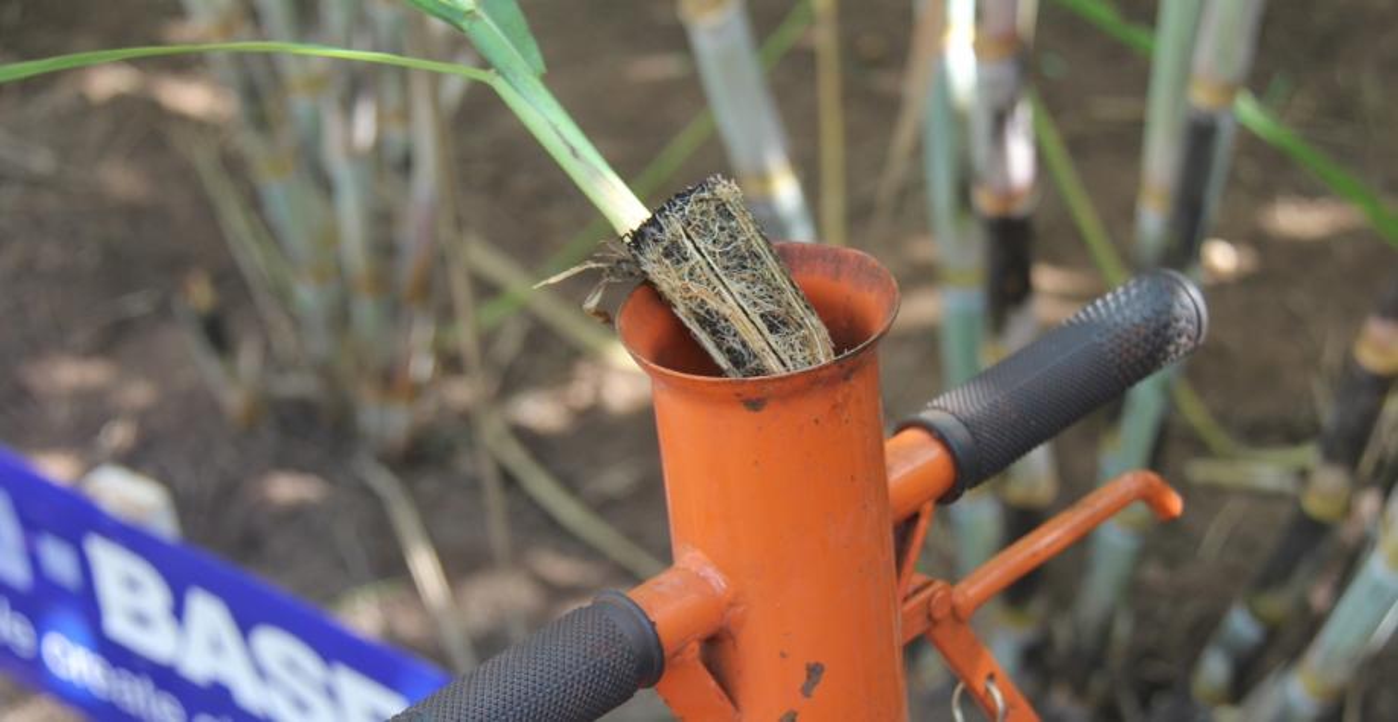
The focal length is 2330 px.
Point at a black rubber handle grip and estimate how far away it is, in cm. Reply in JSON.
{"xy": [1065, 375], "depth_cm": 82.9}
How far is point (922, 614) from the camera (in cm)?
82.4
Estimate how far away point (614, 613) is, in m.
0.74
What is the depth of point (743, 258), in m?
0.73
